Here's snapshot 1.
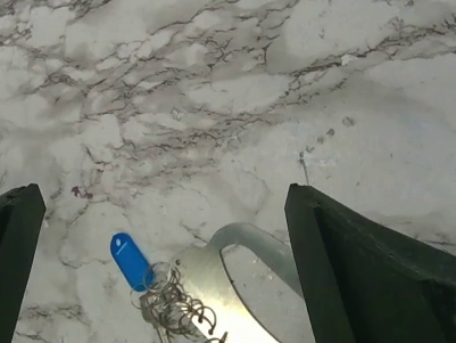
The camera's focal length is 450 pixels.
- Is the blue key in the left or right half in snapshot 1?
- left
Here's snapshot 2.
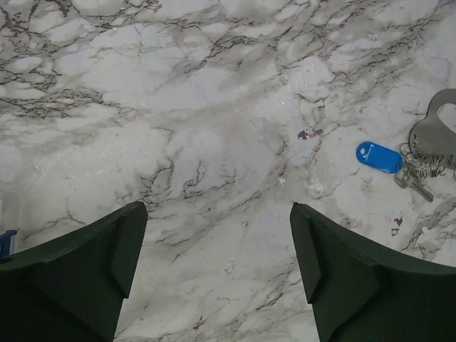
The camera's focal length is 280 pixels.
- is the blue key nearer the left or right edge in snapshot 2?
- right
